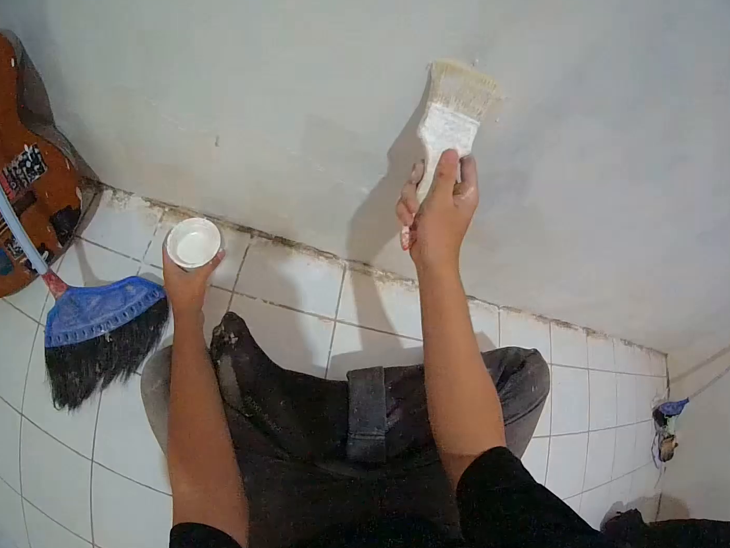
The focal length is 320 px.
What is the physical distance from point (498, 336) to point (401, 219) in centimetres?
51.4

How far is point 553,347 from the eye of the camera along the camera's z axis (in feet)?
2.567

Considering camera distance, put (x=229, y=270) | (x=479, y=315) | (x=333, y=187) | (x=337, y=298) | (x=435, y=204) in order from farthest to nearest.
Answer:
(x=479, y=315) > (x=337, y=298) > (x=229, y=270) > (x=333, y=187) > (x=435, y=204)

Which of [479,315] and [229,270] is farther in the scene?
[479,315]

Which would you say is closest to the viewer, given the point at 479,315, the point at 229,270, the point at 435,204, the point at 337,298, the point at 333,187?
the point at 435,204

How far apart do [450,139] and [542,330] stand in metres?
0.687

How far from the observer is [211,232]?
18.38 inches

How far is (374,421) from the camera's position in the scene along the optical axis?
429 millimetres

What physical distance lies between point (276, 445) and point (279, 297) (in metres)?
0.282

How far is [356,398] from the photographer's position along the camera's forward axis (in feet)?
1.446

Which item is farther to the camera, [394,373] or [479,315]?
[479,315]

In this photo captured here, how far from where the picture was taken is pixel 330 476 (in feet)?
1.277

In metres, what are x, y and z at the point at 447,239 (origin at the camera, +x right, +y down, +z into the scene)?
(0.088, -0.037, 0.331)

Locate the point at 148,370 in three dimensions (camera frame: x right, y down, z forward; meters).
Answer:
(-0.291, 0.131, 0.345)

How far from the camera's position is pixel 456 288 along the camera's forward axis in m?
0.336

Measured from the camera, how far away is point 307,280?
0.619 m

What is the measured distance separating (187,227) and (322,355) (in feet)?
1.073

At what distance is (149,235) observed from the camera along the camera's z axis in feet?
1.754

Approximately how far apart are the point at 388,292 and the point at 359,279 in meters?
0.069

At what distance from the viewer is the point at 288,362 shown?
0.541 meters

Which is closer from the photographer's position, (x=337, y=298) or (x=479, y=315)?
(x=337, y=298)

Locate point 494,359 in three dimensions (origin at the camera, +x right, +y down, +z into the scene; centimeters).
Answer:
(22.1, 14.8, 50.6)

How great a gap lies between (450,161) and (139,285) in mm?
494
